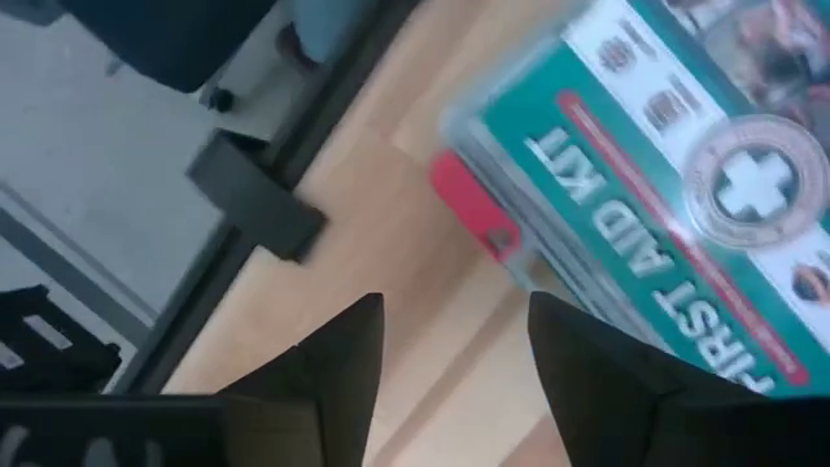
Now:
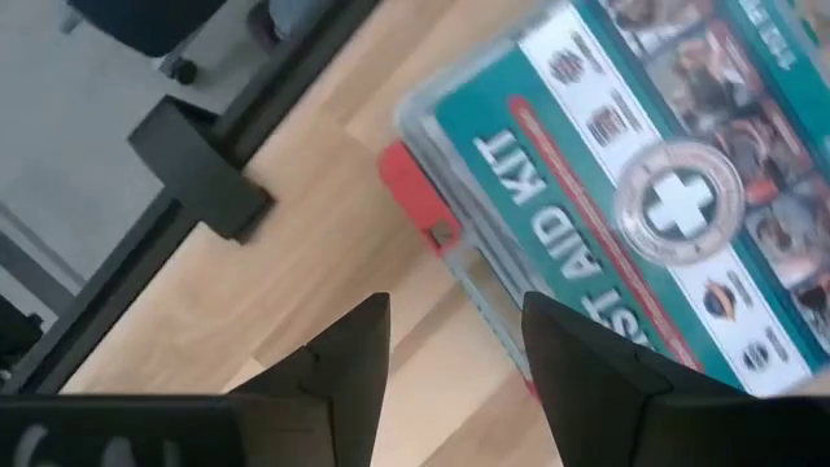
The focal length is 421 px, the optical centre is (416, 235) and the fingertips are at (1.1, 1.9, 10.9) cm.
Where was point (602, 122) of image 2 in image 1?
[660, 108]
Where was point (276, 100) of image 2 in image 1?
[319, 122]
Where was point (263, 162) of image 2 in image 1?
[313, 183]
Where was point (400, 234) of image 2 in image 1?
[455, 242]
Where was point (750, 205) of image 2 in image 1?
out of view
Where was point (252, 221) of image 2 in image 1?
[307, 241]
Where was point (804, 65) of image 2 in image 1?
out of view
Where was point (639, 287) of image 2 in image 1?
[716, 276]
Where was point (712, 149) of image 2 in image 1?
[787, 123]
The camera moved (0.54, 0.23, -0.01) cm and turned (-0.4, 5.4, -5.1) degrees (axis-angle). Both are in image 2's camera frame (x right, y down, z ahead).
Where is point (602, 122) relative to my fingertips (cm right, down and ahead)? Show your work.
Same point in image 1: (660, 108)
Lens distortion: small, but the parallax is too slight for a reliable depth
Depth by eye ≈ 12.2 cm
Right of the camera = (x − centre x) × depth / focal length = (602 − 416) × 12.2 / 421 = 5.4 cm
Down from the camera = (y − centre y) × depth / focal length = (122 − 235) × 12.2 / 421 = -3.3 cm
Offset = (right, down, depth) − fingertips = (5.4, -3.3, 12.2) − (1.1, 1.9, 10.9) = (4.3, -5.2, 1.3) cm
Is that point where the fingertips would close? no
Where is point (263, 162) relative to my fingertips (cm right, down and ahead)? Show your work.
Same point in image 1: (313, 183)
Lens distortion: small
With the camera's turn undone = (313, 183) rotated by (0.4, -5.4, 5.1) degrees = (275, 168)
Shift in x = 275 − 263 = 12 px
Pixels from centre = 275 − 416 = -141 px
Depth = (focal length × move right − pixels from centre × move ahead) / shift = (421 × 0.54 − (-141) × (-0.01)) / 12 = (227.34 − 1.41) / 12 = 225.93 / 12 = 18.8 cm
Right of the camera = (x − centre x) × depth / focal length = (263 − 416) × 18.8 / 421 = -6.8 cm
Down from the camera = (y − centre y) × depth / focal length = (162 − 235) × 18.8 / 421 = -3.3 cm
Offset = (right, down, depth) − fingertips = (-6.8, -3.3, 18.8) − (1.1, 1.9, 10.9) = (-7.9, -5.2, 7.9) cm
Is that point where the fingertips would close? no
